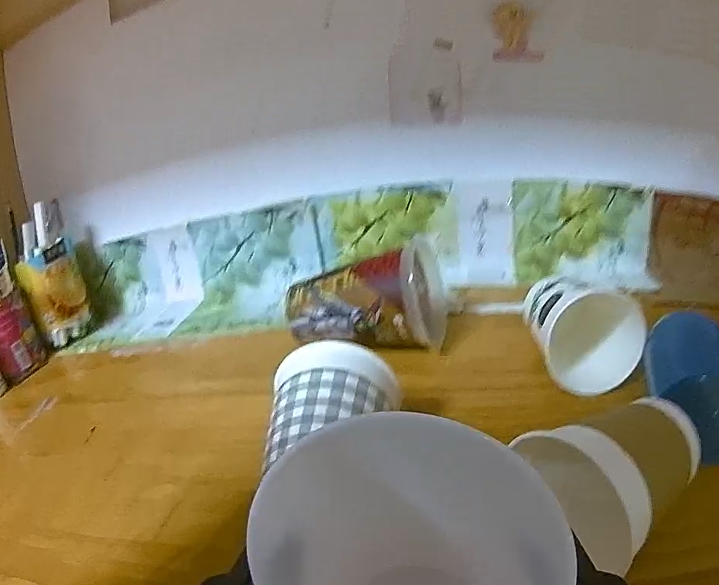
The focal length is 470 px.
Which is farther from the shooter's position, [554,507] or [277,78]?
[277,78]

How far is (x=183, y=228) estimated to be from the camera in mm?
539

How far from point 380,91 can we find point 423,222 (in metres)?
0.147

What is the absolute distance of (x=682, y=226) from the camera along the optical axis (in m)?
0.437

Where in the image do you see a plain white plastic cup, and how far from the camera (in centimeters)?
(412, 555), 7.3 centimeters

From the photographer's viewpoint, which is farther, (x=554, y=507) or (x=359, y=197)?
(x=359, y=197)

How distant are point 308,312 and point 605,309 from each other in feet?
0.702

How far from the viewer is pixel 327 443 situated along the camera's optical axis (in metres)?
0.087

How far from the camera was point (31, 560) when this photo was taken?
210 mm

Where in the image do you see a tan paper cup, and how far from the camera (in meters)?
(615, 470), 0.140 meters

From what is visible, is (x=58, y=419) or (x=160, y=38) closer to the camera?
(x=58, y=419)

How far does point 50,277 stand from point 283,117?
32.8 centimetres

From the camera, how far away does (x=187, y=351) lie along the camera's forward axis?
0.436 meters

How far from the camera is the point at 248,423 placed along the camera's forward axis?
311 mm

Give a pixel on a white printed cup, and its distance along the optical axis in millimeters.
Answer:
[588, 340], 285 millimeters

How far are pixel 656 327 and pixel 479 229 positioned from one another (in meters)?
0.243

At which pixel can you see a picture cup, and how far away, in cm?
(370, 314), 34.1 cm

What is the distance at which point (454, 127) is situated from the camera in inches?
17.88

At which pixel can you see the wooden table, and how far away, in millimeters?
(100, 493), 262 millimeters

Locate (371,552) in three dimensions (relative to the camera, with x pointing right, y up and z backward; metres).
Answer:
(0.001, -0.045, -0.074)

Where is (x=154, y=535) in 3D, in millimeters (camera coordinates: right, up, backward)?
(-120, -127, -223)

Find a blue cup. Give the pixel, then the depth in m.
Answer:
(703, 393), 0.193 m

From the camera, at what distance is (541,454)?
15.9 centimetres
